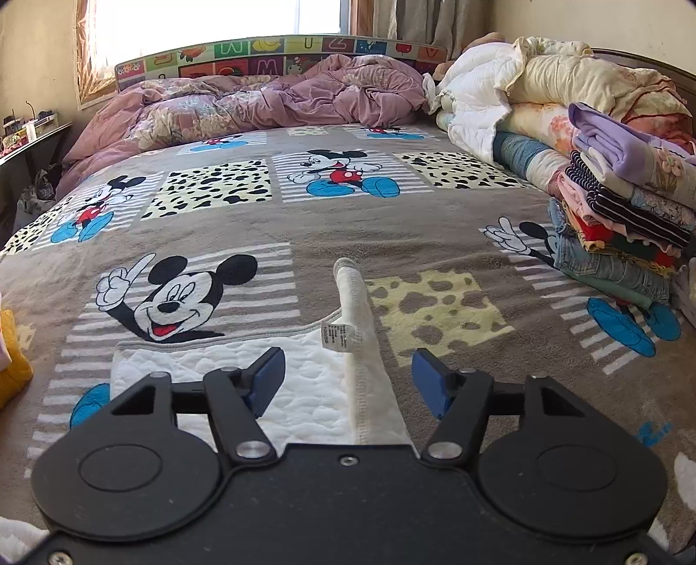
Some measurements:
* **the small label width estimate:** 24 mm.
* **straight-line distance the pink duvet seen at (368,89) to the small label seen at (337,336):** 1263 mm.
